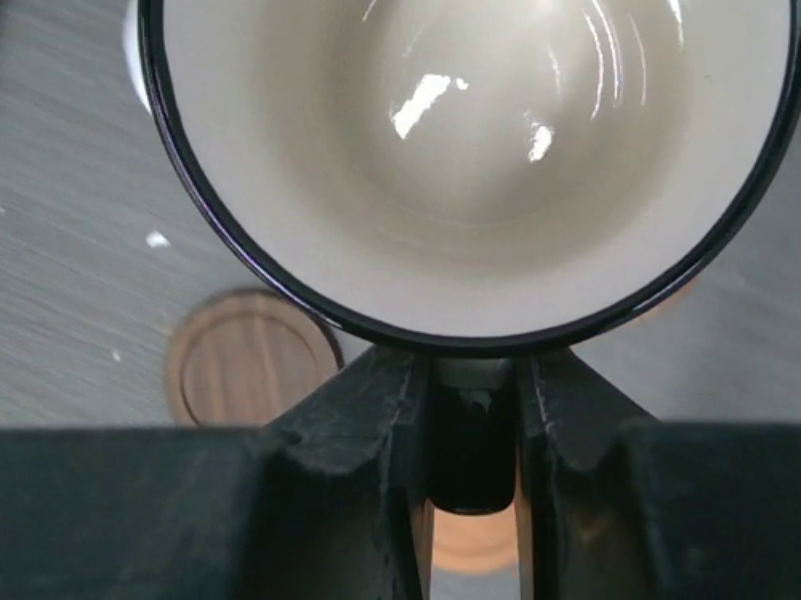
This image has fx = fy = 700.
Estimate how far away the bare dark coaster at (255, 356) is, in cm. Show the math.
Actual size: about 8.7 cm
Edge pixels: (167, 358), (340, 358)
Size in the image = 340 - 167 = 173 px
Depth = focal length * actual size / size in the image = 700 * 8.7 / 173 = 35.2 cm
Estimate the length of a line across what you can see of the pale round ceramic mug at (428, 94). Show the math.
Actual size: about 8.5 cm
Edge pixels: (148, 94), (800, 94)
Size in the image = 800 - 148 = 652 px
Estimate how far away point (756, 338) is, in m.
0.340
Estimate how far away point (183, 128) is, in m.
0.090
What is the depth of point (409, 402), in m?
0.087
